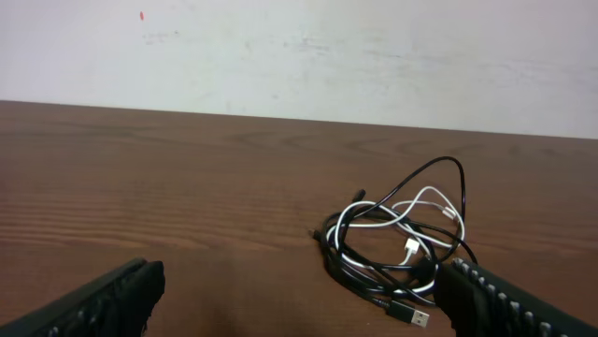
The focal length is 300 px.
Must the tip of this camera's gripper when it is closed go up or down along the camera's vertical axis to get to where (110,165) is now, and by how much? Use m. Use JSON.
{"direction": "up", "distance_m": 0.039}

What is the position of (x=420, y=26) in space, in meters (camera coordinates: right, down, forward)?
(0.212, -0.252, 0.535)

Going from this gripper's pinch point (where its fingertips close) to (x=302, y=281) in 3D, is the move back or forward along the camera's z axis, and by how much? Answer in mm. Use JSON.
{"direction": "forward", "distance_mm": 193}

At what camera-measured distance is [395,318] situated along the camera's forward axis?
0.265 meters

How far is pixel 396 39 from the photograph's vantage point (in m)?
0.544

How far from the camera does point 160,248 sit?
0.999ft

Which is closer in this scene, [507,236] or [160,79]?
[507,236]

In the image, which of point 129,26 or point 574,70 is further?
point 574,70

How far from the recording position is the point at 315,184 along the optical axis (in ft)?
1.394

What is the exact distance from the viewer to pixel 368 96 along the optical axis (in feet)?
1.944

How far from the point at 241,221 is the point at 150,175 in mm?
155

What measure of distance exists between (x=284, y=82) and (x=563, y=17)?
20.30 inches

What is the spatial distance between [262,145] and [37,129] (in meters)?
0.357

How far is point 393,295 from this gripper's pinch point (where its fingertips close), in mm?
215

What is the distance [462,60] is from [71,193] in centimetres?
66.0

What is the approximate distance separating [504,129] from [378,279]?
534 mm

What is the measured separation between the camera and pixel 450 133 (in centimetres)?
62.6

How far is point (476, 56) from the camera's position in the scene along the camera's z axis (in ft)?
1.857

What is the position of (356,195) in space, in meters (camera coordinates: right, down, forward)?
(0.075, 0.035, 0.415)

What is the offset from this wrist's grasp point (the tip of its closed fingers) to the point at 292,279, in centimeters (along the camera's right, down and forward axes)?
(-0.7, 7.1, 19.4)

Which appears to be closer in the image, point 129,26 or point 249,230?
point 249,230

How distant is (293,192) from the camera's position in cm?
40.5

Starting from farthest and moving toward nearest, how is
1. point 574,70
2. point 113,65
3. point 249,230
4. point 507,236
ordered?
point 574,70, point 113,65, point 507,236, point 249,230

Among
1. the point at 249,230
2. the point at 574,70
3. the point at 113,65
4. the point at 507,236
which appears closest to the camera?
the point at 249,230

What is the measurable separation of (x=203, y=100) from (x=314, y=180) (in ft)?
0.953

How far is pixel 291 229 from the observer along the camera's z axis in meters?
0.346

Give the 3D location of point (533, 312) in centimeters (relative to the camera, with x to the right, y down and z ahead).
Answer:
(4.8, 3.0, 6.2)
